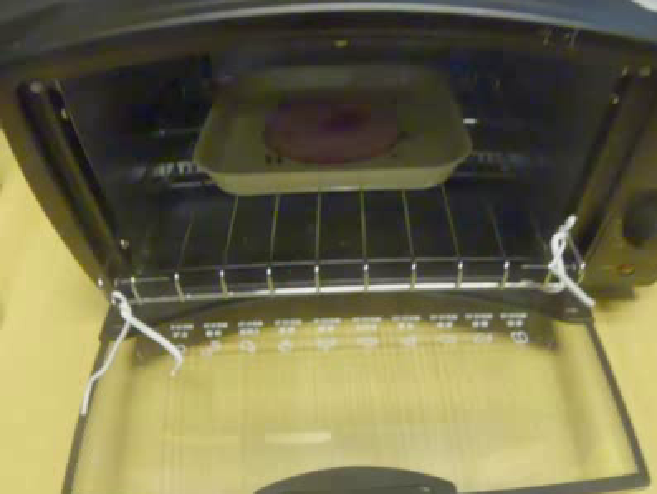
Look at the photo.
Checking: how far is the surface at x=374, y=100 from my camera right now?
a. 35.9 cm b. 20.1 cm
a
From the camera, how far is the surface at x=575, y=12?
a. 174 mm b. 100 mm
a
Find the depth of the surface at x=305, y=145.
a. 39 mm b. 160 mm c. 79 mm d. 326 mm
d
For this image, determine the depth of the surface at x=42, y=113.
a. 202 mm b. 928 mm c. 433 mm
a
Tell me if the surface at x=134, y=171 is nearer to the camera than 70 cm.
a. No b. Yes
b
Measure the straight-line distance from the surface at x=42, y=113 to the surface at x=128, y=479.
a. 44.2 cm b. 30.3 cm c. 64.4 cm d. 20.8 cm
d
